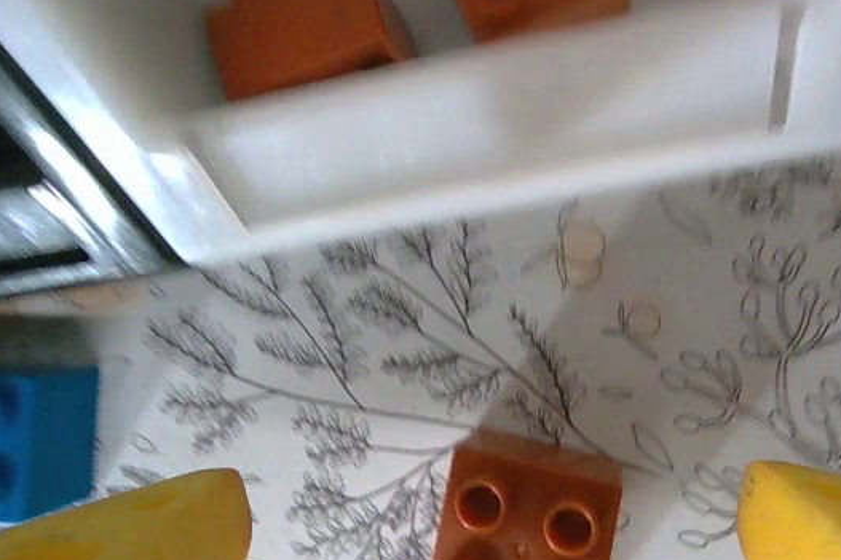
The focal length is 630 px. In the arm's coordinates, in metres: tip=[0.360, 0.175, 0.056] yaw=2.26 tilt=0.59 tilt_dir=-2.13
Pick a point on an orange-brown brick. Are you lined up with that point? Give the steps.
Orange-brown brick: pixel (530, 508)
Where the gripper would land: (515, 470)
Error right in the image ≈ 0.003 m
Error up in the image ≈ -0.006 m
Image right, in the arm's axes = (cos(yaw), sin(yaw)) = (cos(2.26), sin(2.26)) = (-0.636, 0.772)
Image up, in the arm's axes = (-sin(yaw), cos(yaw)) = (-0.772, -0.636)
Move = error right × image right + error up × image up = 0.003 × (-0.636, 0.772) + (-0.006) × (-0.772, -0.636) = (0.003, 0.006) m
Target = tip + move = (0.360, 0.175) + (0.003, 0.006) = (0.363, 0.181) m
Length of the move = √(0.003² + 0.006²) = 0.007 m
Lined up (within 0.02 m)? 0.007 < 0.02, so yes
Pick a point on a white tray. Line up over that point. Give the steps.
White tray: pixel (757, 47)
Where the gripper would land: (515, 470)
Error right in the image ≈ 0.040 m
Error up in the image ≈ 0.064 m
Image right, in the arm's axes = (cos(yaw), sin(yaw)) = (cos(2.26), sin(2.26)) = (-0.636, 0.772)
Image up, in the arm's axes = (-sin(yaw), cos(yaw)) = (-0.772, -0.636)
Move = error right × image right + error up × image up = 0.040 × (-0.636, 0.772) + 0.064 × (-0.772, -0.636) = (-0.075, -0.010) m
Target = tip + move = (0.360, 0.175) + (-0.075, -0.010) = (0.285, 0.165) m
Length of the move = √((-0.075)² + (-0.010)²) = 0.076 m
Already lined up (within 0.02 m)? 0.076 ≥ 0.02, so no
